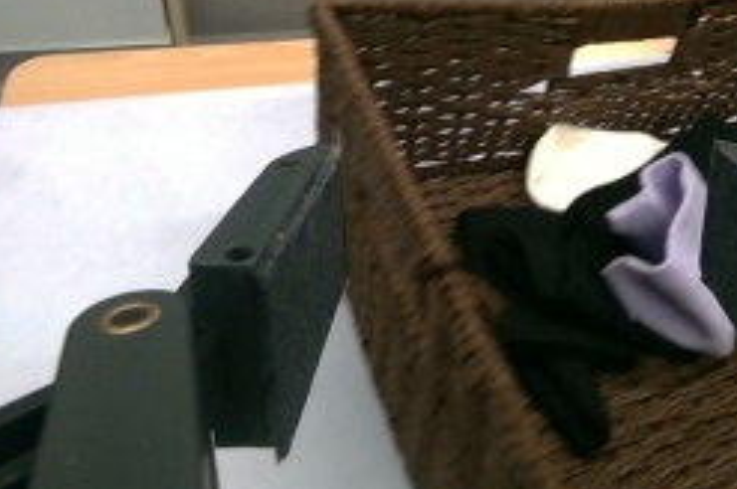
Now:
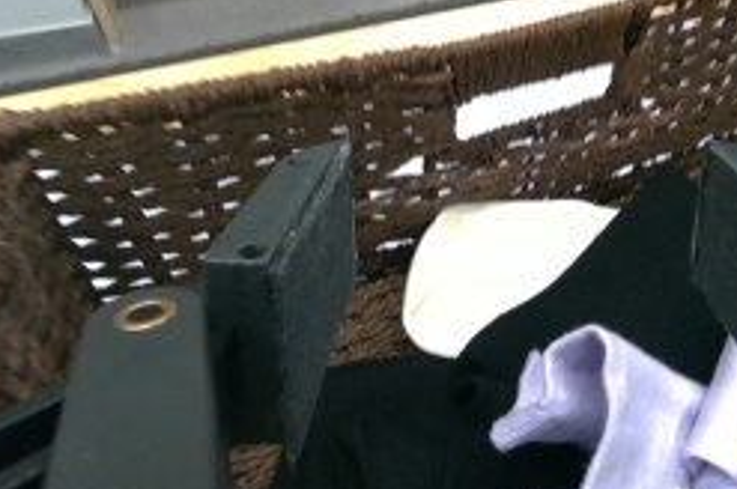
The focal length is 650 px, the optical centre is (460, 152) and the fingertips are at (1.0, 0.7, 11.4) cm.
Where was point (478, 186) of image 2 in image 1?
[579, 110]
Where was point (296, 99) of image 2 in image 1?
[486, 19]
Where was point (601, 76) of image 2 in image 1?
[668, 45]
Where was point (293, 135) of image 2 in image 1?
[478, 45]
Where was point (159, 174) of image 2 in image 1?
[395, 55]
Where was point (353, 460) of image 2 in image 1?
[515, 249]
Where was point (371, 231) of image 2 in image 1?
[504, 132]
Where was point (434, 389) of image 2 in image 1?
[550, 226]
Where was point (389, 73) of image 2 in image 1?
[541, 13]
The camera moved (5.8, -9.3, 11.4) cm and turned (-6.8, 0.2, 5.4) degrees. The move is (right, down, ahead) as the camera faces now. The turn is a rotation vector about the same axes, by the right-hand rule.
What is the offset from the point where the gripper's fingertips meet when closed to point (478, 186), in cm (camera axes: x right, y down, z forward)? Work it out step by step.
Match in image 1: (579, 110)
Lens distortion: small
Corrected for the turn = (579, 110) rotated by (6.8, -0.2, -5.4) degrees = (570, 21)
Disparity in y = 21 − 186 = -165 px
Pixels from centre = 21 − 152 = -131 px
Depth = (focal length × move down − pixels from centre × move ahead) / disparity = (650 × (-9.3) − (-131) × 11.4) / (-165) = (-6045 − (-1493.4)) / (-165) = -4551.6 / (-165) = 27.6 cm
Right of the camera = (x − centre x) × depth / focal length = (478 − 460) × 27.6 / 650 = 0.8 cm
Down from the camera = (y − centre y) × depth / focal length = (186 − 152) × 27.6 / 650 = 1.4 cm
Offset = (right, down, depth) − fingertips = (0.8, 1.4, 27.6) − (1.0, 0.7, 11.4) = (-0.2, 0.7, 16.2) cm
Between the fingers? no
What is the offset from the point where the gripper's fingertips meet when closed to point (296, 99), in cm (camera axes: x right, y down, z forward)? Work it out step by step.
Match in image 1: (486, 19)
Lens distortion: small
Corrected for the turn = (486, 19) rotated by (6.8, -0.2, -5.4) degrees = (468, -65)
Disparity in x = 468 − 296 = 172 px
Pixels from centre = 468 − 460 = 8 px
Depth = (focal length × move right − pixels from centre × move ahead) / disparity = (650 × 5.8 − 8 × 11.4) / 172 = (3770 − 91.2) / 172 = 3678.8 / 172 = 21.4 cm
Right of the camera = (x − centre x) × depth / focal length = (296 − 460) × 21.4 / 650 = -5.4 cm
Down from the camera = (y − centre y) × depth / focal length = (99 − 152) × 21.4 / 650 = -1.7 cm
Offset = (right, down, depth) − fingertips = (-5.4, -1.7, 21.4) − (1.0, 0.7, 11.4) = (-6.4, -2.4, 10.0) cm
Between the fingers? no
